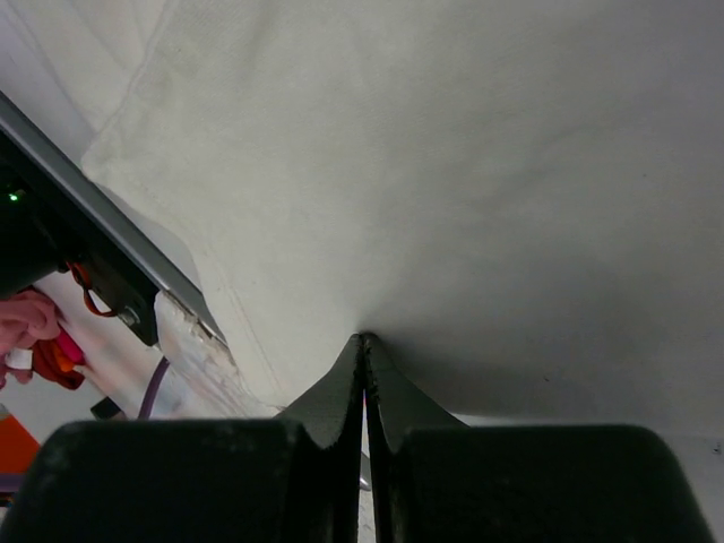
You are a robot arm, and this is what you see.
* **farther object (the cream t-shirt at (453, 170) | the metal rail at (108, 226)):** The metal rail
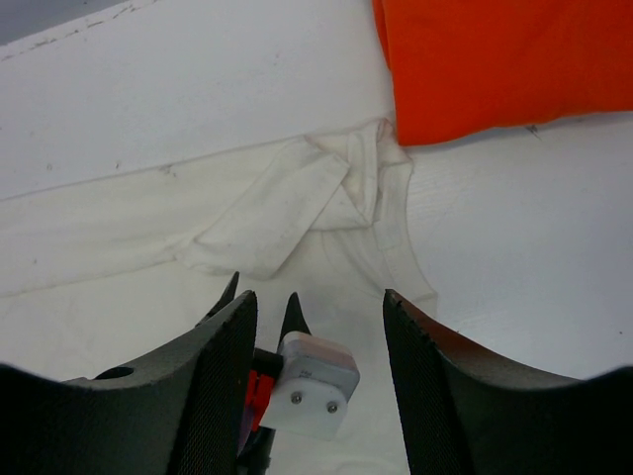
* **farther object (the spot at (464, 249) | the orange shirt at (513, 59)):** The spot at (464, 249)
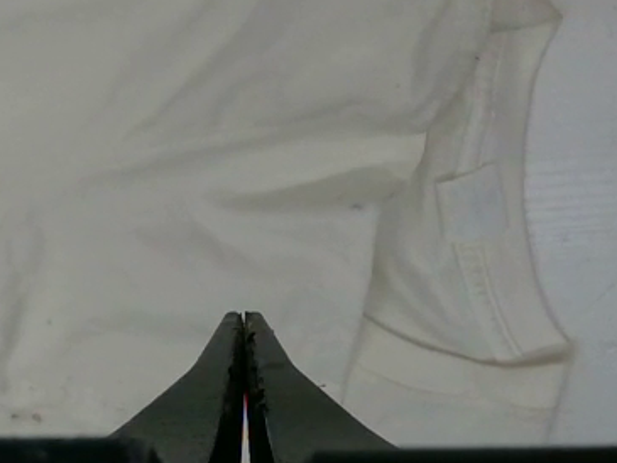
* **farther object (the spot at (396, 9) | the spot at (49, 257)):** The spot at (49, 257)
